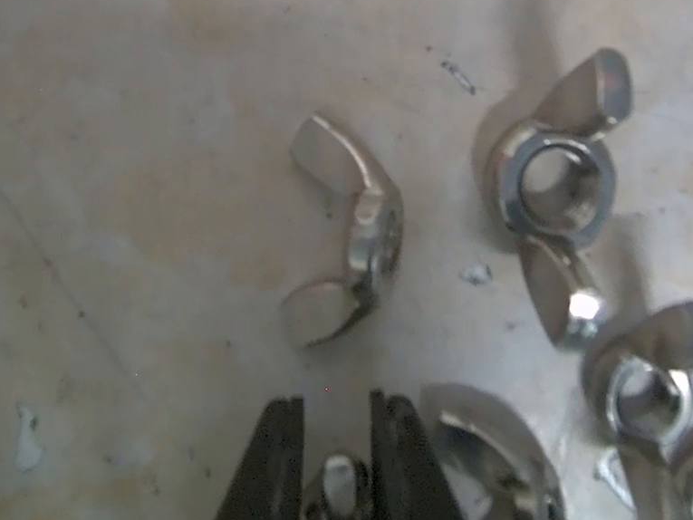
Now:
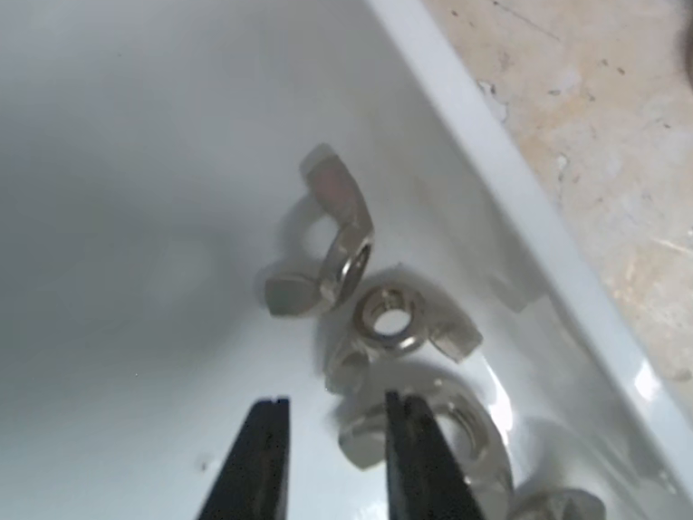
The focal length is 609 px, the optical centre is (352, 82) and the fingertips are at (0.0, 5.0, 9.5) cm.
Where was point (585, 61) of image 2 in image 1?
[166, 439]
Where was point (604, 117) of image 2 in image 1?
[162, 519]
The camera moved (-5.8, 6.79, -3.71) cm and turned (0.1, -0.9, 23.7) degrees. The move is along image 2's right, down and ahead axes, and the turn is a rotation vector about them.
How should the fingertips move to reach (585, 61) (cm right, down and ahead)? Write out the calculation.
Same point in image 1: (166, 439)
Lens distortion: small
With the camera's turn undone = (166, 439) rotated by (-0.1, 0.9, -23.7) degrees = (335, 482)
Shift in y = 482 − 61 = 421 px
Pixels from centre = 482 − 82 = 400 px
Depth = (focal length × move down − pixels from centre × move ahead) ÷ shift = (609 × 6.79 − 400 × (-3.71)) ÷ 421 = (4135.11 − (-1484)) ÷ 421 = 5619.11 ÷ 421 = 13.3 cm
Right of the camera = (x − centre x) × depth ÷ focal length = (585 − 352) × 13.3 ÷ 609 = 5.1 cm
Down from the camera = (y − centre y) × depth ÷ focal length = (61 − 82) × 13.3 ÷ 609 = -0.5 cm
Offset = (right, down, depth) − fingertips = (5.1, -0.5, 13.3) − (0.0, 5.0, 9.5) = (5.1, -5.5, 3.8) cm
Between the fingers? no
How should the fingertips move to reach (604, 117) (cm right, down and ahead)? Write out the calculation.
Same point in image 1: (162, 519)
Lens distortion: small
With the camera's turn undone = (162, 519) rotated by (-0.1, 0.9, -23.7) degrees = (363, 557)
Shift in y = 557 − 117 = 440 px
Pixels from centre = 557 − 82 = 475 px
Depth = (focal length × move down − pixels from centre × move ahead) ÷ shift = (609 × 6.79 − 475 × (-3.71)) ÷ 440 = (4135.11 − (-1762.25)) ÷ 440 = 5897.36 ÷ 440 = 13.4 cm
Right of the camera = (x − centre x) × depth ÷ focal length = (604 − 352) × 13.4 ÷ 609 = 5.5 cm
Down from the camera = (y − centre y) × depth ÷ focal length = (117 − 82) × 13.4 ÷ 609 = 0.8 cm
Offset = (right, down, depth) − fingertips = (5.5, 0.8, 13.4) − (0.0, 5.0, 9.5) = (5.5, -4.2, 3.9) cm
Between the fingers? no
